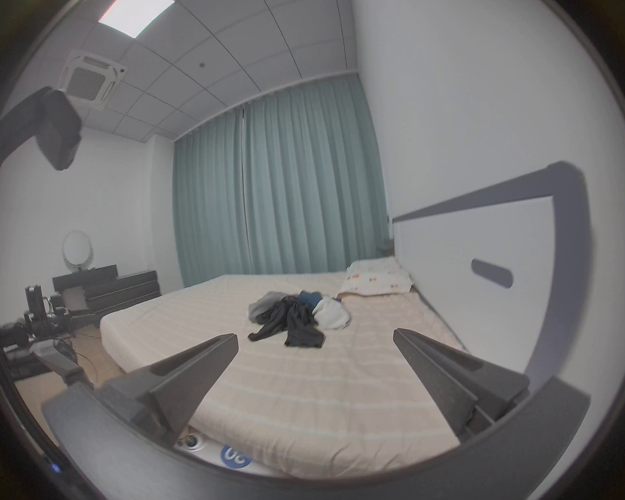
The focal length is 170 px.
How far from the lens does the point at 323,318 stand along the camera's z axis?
667 millimetres

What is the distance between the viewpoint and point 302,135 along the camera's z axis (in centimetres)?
183.5

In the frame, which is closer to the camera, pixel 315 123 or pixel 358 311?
pixel 358 311

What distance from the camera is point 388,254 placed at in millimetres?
1562

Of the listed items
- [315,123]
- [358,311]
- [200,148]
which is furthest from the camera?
[200,148]

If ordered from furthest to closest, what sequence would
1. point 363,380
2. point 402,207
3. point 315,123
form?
point 315,123
point 402,207
point 363,380

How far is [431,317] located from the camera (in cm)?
56.7

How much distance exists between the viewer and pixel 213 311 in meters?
0.899

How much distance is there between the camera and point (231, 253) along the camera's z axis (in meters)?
2.235

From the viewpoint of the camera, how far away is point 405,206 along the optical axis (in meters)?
0.990

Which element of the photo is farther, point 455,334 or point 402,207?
point 402,207

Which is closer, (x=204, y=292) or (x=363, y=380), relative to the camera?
(x=363, y=380)

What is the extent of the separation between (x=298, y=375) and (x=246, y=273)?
197.6cm

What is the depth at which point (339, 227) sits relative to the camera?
1.877 metres

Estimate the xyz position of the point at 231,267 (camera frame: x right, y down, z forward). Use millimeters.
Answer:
(-1153, 245, 2266)

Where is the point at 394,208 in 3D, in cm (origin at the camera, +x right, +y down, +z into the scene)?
(69.1, -35.2, 132.9)

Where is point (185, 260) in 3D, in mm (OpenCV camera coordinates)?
(-2213, 187, 2527)

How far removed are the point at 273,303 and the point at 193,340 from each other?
407 mm

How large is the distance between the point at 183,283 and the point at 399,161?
357.4 centimetres

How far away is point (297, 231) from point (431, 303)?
1.587 metres

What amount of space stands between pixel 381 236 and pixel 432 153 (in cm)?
136.3

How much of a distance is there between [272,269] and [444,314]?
6.182ft

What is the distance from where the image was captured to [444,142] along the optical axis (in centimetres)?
40.3
